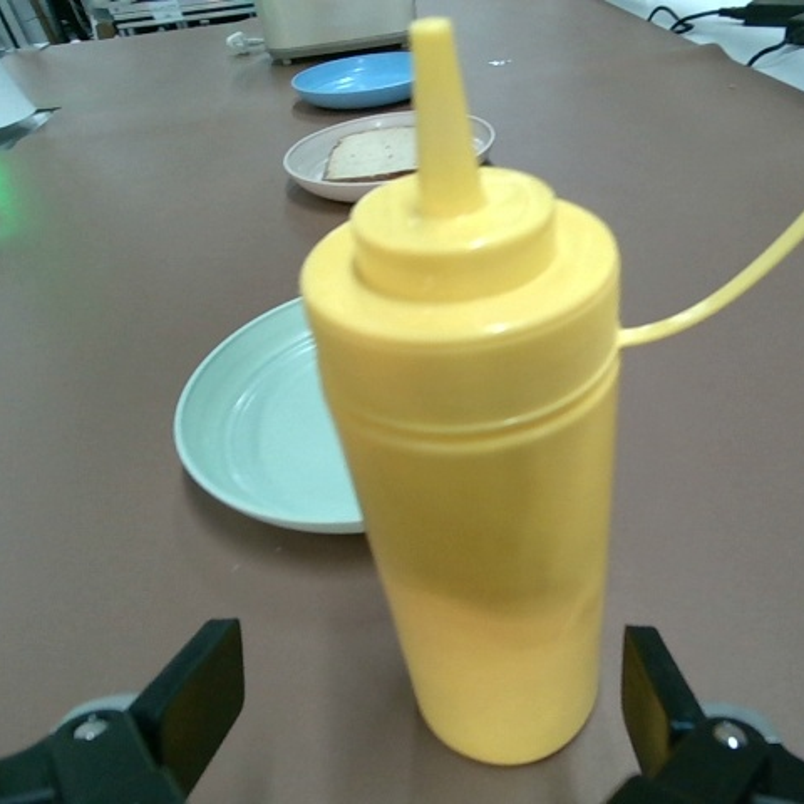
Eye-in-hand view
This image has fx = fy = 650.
Prompt: the 3d offset from hand to the upright yellow squeeze bottle near [469, 454] in hand frame
[A] right by 0.8cm, then down by 5.6cm, then back by 4.3cm
[B] right by 0.8cm, then up by 5.6cm, then back by 4.3cm
Response: B

